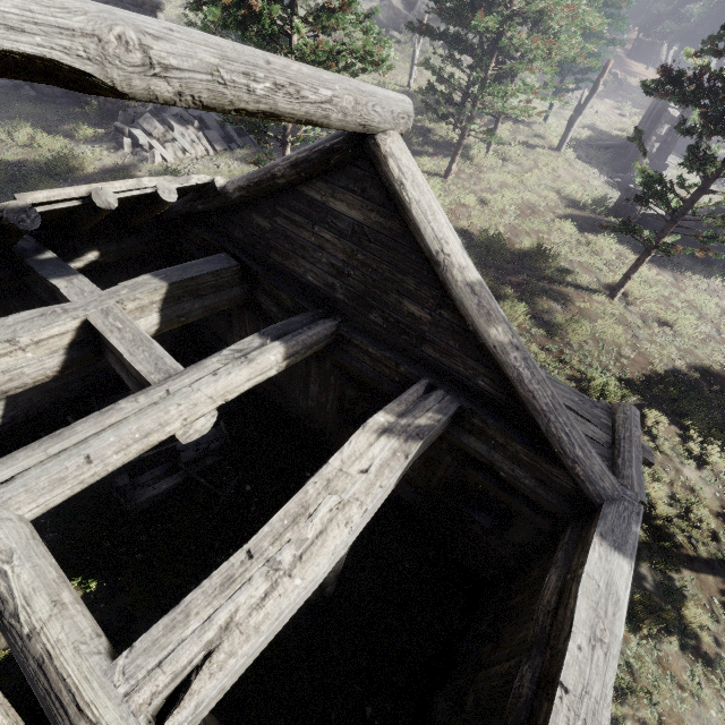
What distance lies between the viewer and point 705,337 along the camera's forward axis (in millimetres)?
14484

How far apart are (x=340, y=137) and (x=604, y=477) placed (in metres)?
4.96

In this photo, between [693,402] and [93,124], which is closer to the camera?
[693,402]

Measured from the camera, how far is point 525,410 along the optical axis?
4.22m

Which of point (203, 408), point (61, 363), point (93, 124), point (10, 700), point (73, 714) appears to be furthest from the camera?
point (93, 124)

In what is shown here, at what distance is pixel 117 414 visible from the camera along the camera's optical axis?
3646mm

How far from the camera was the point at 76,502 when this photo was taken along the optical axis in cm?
683

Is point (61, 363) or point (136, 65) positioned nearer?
point (136, 65)

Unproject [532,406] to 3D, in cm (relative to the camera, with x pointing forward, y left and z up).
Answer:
(411, -193, -49)

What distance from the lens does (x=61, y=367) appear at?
4.66 metres

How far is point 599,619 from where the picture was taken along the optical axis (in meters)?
3.05

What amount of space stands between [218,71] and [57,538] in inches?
305

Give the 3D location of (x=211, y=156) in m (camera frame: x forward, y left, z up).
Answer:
(16.58, 6.92, 9.40)

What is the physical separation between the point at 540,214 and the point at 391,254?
709 inches

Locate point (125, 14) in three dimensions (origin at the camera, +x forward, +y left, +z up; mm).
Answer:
(2125, 1391, 2042)

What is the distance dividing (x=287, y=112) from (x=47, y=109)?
987 inches

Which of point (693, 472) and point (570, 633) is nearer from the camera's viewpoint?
point (570, 633)

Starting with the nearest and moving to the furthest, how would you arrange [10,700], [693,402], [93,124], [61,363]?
[61,363] → [10,700] → [693,402] → [93,124]

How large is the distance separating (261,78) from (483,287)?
2876 millimetres

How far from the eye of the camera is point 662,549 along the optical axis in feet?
26.3

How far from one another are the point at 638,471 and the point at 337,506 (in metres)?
3.96

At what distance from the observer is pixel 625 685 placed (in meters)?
6.20

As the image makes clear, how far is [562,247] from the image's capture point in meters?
16.9
